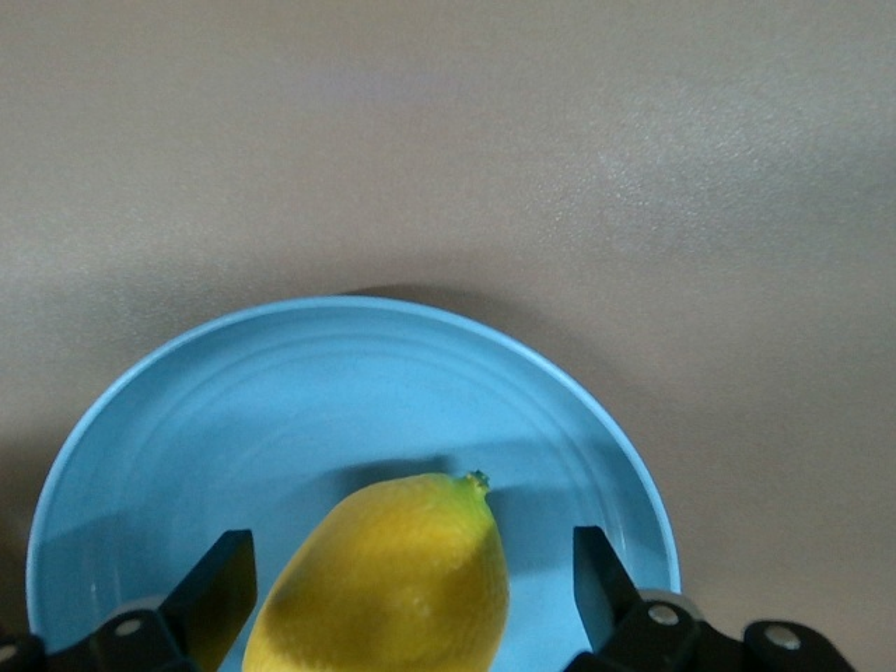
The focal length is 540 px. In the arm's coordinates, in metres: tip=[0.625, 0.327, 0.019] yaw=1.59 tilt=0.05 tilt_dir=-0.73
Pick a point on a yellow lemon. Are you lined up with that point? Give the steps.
Yellow lemon: pixel (392, 583)
Where the gripper would land: (415, 535)
Offset right in the image ≈ -0.003 m
Offset up in the image ≈ 0.005 m, after correcting for the viewing angle (in raw pixels, the point is below the landing spot)
Image right, in the arm's axes = (cos(yaw), sin(yaw)) = (cos(1.59), sin(1.59)) = (-0.019, 1.000)
Image up, in the arm's axes = (-sin(yaw), cos(yaw)) = (-1.000, -0.019)
Move = offset right × image right + offset up × image up = -0.003 × (-0.019, 1.000) + 0.005 × (-1.000, -0.019) = (-0.005, -0.003) m
Target = tip + move = (0.625, 0.327) + (-0.005, -0.003) = (0.620, 0.324) m
Distance to move = √((-0.005)² + (-0.003)²) = 0.006 m
Lined up (within 0.02 m)? 0.006 < 0.02, so yes
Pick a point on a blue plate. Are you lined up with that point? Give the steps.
Blue plate: pixel (279, 406)
Where the gripper would land: (415, 535)
Offset right in the image ≈ -0.045 m
Offset up in the image ≈ 0.036 m
Image right, in the arm's axes = (cos(yaw), sin(yaw)) = (cos(1.59), sin(1.59)) = (-0.019, 1.000)
Image up, in the arm's axes = (-sin(yaw), cos(yaw)) = (-1.000, -0.019)
Move = offset right × image right + offset up × image up = -0.045 × (-0.019, 1.000) + 0.036 × (-1.000, -0.019) = (-0.035, -0.046) m
Target = tip + move = (0.625, 0.327) + (-0.035, -0.046) = (0.590, 0.281) m
Distance to move = √((-0.035)² + (-0.046)²) = 0.058 m
Lined up (within 0.02 m)? 0.058 ≥ 0.02, so no
